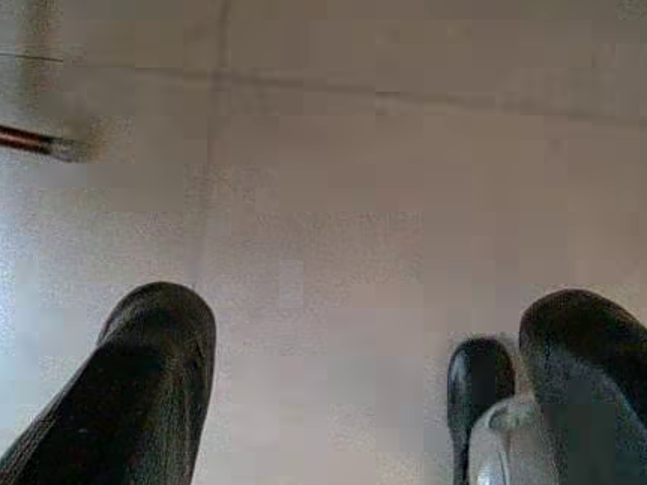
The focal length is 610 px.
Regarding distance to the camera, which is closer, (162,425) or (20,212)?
(162,425)

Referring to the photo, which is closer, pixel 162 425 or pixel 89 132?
pixel 162 425

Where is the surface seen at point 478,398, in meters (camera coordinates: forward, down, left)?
(0.584, 0.153, -0.152)

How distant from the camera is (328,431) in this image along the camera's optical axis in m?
0.64

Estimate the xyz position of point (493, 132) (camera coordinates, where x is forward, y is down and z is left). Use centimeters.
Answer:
(64.1, -11.4, -17.9)

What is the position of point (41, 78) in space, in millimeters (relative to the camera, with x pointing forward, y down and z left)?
(681, -179, 309)

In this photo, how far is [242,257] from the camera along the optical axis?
0.66 meters

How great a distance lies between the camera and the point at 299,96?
0.66m

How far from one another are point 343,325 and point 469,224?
171 millimetres

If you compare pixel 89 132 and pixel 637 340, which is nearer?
pixel 637 340

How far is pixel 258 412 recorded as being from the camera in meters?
0.65

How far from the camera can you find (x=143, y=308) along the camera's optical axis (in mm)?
91

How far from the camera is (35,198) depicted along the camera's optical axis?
0.68m

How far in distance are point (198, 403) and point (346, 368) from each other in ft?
1.85

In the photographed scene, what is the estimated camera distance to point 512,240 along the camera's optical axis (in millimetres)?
637

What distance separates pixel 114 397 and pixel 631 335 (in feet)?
0.22

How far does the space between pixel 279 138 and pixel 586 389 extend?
0.60 m

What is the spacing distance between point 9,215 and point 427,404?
0.51m

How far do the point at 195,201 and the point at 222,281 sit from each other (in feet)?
0.30

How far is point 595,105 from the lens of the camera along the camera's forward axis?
0.64 metres

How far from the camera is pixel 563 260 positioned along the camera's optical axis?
63.4cm
